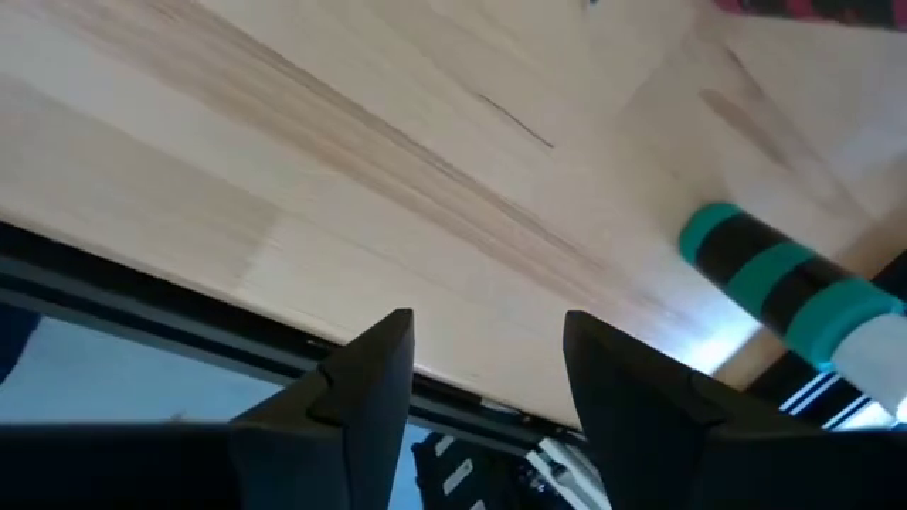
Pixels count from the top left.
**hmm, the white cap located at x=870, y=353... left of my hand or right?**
Right, that's it.

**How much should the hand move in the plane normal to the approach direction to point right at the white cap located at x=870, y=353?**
Move the gripper 12.0 centimeters right and 2.4 centimeters down.

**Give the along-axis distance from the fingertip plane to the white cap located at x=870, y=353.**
Roughly 2.6 centimeters ahead of the tips.

